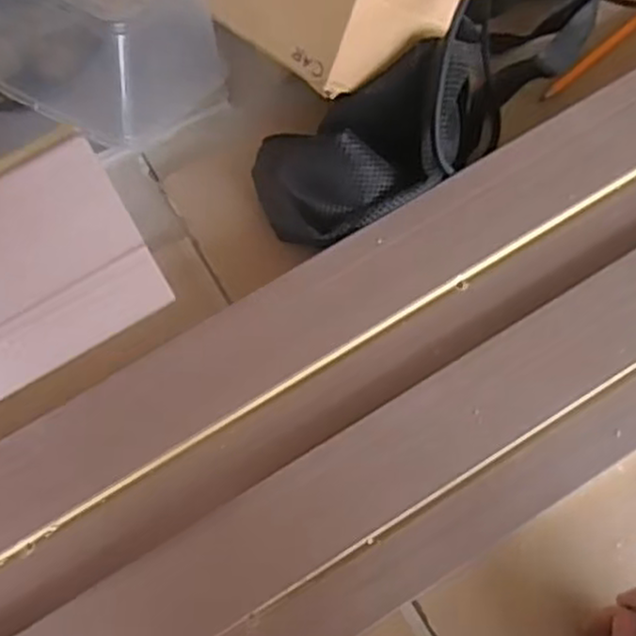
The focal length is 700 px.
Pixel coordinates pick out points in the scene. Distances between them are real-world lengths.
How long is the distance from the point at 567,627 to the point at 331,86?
422 mm

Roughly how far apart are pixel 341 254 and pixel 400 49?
15.2cm

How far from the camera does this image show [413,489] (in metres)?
0.478

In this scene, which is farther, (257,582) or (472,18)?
(472,18)

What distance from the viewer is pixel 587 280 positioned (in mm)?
524

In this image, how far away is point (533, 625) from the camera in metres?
0.450

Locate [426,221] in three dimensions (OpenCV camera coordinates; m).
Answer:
(0.077, -0.062, 0.534)

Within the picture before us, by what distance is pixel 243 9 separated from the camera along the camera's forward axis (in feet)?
1.923

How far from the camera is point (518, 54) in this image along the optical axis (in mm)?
627

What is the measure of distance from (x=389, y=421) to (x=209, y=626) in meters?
0.189

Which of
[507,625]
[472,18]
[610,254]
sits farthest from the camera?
[472,18]

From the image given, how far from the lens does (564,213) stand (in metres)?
0.545

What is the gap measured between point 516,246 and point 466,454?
0.161 m

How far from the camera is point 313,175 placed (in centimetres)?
54.0

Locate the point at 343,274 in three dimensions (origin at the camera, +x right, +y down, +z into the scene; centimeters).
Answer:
(1.8, -2.5, 53.3)

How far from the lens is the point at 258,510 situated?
47.0 cm

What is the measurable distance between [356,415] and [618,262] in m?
0.218

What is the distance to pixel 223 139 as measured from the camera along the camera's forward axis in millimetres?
629

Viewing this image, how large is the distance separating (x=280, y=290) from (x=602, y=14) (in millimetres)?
379

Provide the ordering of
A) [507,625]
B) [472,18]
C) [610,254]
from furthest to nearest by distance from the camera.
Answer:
[472,18], [610,254], [507,625]

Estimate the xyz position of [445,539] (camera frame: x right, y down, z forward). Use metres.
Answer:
(0.087, 0.154, 0.462)

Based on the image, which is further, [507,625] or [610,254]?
[610,254]
